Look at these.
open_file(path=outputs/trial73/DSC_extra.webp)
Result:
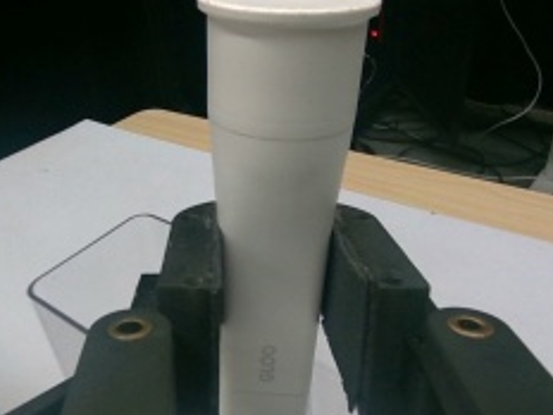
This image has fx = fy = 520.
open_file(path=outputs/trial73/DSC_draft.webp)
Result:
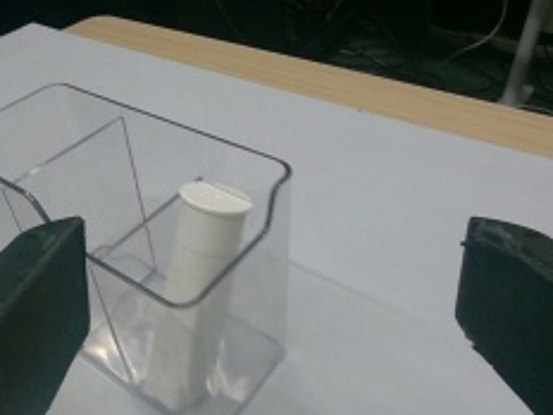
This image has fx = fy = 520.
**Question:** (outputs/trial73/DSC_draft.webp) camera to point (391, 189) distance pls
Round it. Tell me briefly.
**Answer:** Roughly 32 centimetres from the viewpoint.

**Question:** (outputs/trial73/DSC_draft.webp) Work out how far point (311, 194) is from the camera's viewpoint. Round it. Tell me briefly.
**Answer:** I'd say 32 centimetres.

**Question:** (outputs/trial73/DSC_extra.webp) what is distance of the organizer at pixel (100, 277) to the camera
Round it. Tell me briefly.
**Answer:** Roughly 20 centimetres.

